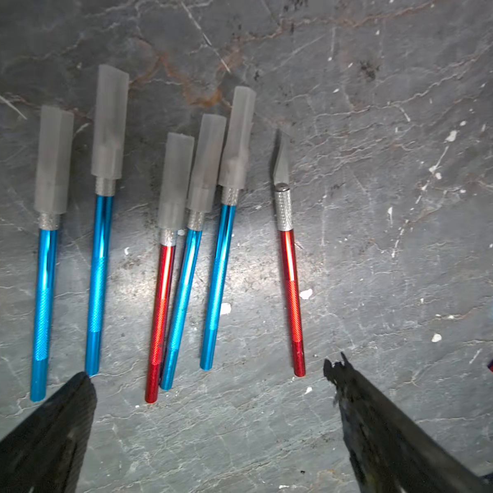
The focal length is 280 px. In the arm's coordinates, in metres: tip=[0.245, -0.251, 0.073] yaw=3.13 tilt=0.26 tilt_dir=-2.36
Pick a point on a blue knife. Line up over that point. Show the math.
Blue knife: at (217, 277)
Going straight down, the gripper lands at: (197, 300)
Error right in the picture ~ 0.011 m
Error up in the picture ~ 0.015 m
Picture right, in the arm's axes = (cos(yaw), sin(yaw)) = (cos(3.13), sin(3.13)) = (-1.000, 0.012)
Picture up, in the arm's axes = (-sin(yaw), cos(yaw)) = (-0.012, -1.000)
Move = error right * picture right + error up * picture up = 0.011 * (-1.000, 0.012) + 0.015 * (-0.012, -1.000) = (-0.011, -0.015) m
New position = tip + move = (0.245, -0.251) + (-0.011, -0.015) = (0.234, -0.266) m
Length of the move = sqrt((-0.011)**2 + (-0.015)**2) = 0.019 m
Lined up already (within 0.02 m)? 0.019 < 0.02, so yes
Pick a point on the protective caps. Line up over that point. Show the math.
Protective caps: at (109, 123)
Going straight down, the gripper lands at: (197, 300)
Error right in the picture ~ -0.035 m
Error up in the picture ~ 0.085 m
Picture right, in the arm's axes = (cos(yaw), sin(yaw)) = (cos(3.13), sin(3.13)) = (-1.000, 0.012)
Picture up, in the arm's axes = (-sin(yaw), cos(yaw)) = (-0.012, -1.000)
Move = error right * picture right + error up * picture up = -0.035 * (-1.000, 0.012) + 0.085 * (-0.012, -1.000) = (0.034, -0.085) m
New position = tip + move = (0.245, -0.251) + (0.034, -0.085) = (0.279, -0.336) m
Length of the move = sqrt(0.034**2 + (-0.085)**2) = 0.092 m
Lined up already (within 0.02 m)? 0.092 >= 0.02, so no
